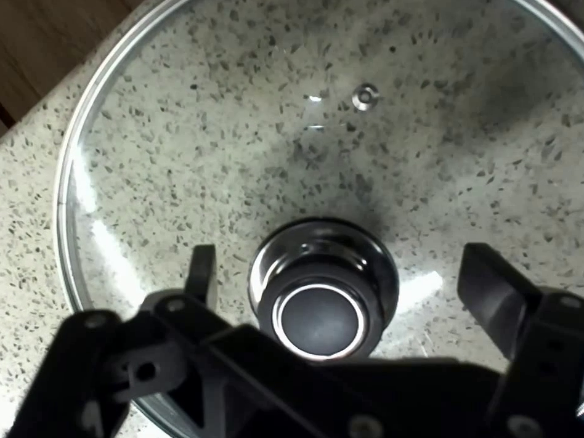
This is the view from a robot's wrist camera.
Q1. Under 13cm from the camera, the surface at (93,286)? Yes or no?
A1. no

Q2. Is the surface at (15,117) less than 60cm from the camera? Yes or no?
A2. no

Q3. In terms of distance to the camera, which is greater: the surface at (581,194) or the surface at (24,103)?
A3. the surface at (24,103)

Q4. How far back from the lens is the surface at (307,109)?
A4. 19.8cm

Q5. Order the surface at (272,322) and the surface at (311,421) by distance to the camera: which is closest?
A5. the surface at (311,421)

